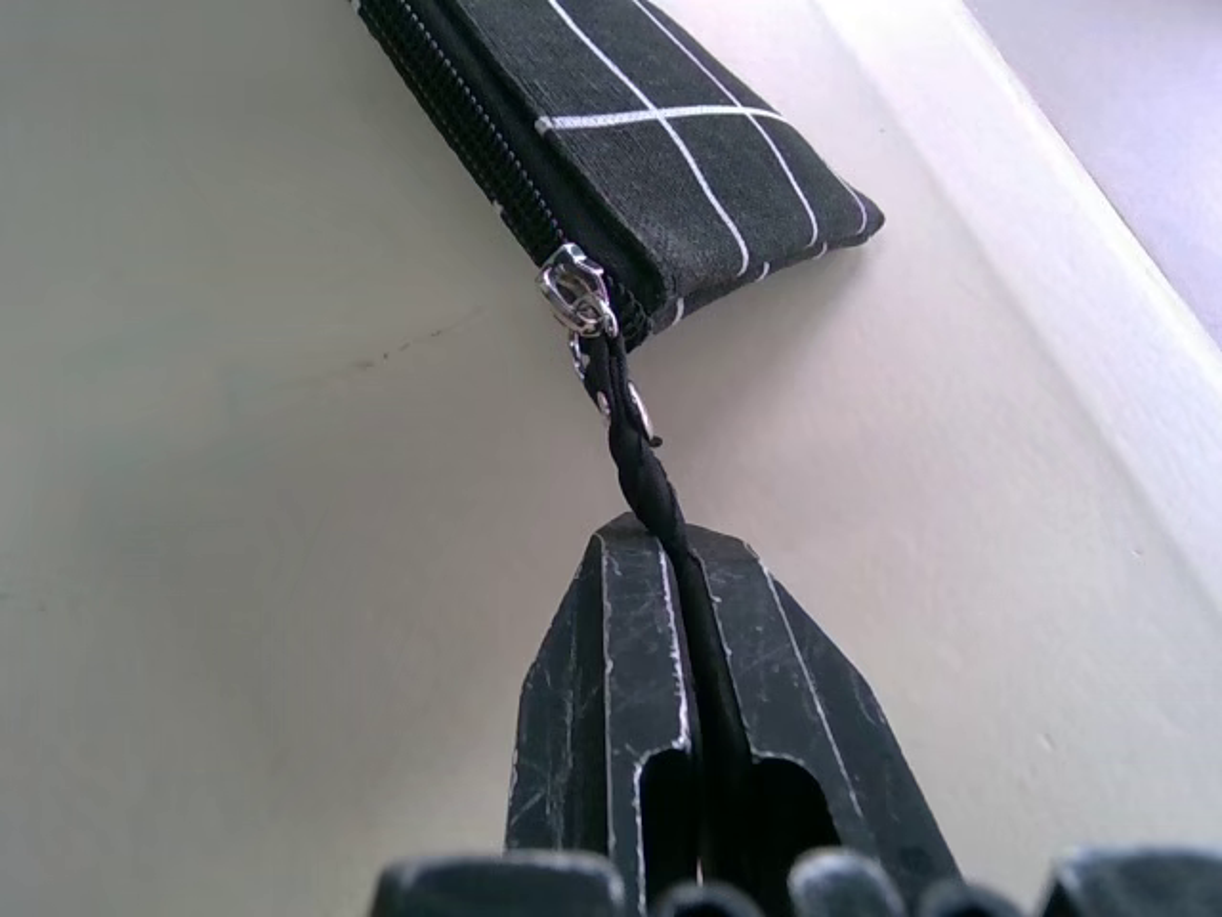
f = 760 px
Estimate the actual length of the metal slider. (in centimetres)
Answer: 1.3 cm.
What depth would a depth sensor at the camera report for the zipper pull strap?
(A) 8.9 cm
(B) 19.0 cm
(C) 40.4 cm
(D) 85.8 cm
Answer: (A)
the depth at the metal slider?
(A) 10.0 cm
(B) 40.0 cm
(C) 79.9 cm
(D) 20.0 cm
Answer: (A)
